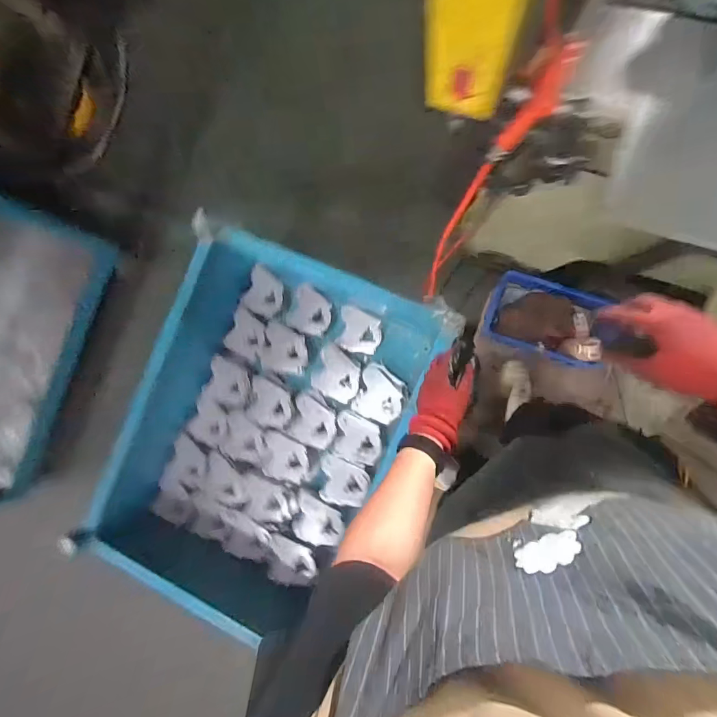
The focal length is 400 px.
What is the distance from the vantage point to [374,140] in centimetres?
149.2

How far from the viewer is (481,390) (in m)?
1.207

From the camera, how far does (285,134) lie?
1.445 meters

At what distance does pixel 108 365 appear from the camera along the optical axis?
1.782 meters

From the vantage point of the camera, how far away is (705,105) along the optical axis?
50.3 cm

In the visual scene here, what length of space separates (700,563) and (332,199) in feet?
5.084

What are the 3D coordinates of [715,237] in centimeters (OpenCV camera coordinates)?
(47.7, -16.1, 53.9)

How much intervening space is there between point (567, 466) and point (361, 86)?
4.704 ft

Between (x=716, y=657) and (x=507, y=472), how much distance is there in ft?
1.667

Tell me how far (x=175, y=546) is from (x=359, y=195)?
1.379m

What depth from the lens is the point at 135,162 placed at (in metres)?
1.746

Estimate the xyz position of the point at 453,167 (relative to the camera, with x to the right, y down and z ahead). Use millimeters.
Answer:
(347, -697, 1474)

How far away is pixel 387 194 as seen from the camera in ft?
5.129

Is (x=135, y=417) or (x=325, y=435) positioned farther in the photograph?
(x=325, y=435)

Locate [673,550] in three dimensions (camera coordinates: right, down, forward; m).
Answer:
(0.180, 0.110, 0.230)

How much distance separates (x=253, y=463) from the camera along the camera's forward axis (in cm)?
128.7

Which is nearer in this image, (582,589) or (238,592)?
(582,589)

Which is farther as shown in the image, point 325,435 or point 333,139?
point 333,139

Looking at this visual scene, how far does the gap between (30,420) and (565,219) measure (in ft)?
6.483

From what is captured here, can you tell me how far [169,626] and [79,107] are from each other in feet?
6.344

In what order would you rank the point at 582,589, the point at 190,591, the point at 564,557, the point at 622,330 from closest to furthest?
the point at 582,589, the point at 564,557, the point at 622,330, the point at 190,591

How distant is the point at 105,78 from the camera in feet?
5.541

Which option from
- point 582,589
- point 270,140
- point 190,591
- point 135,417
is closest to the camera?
point 582,589
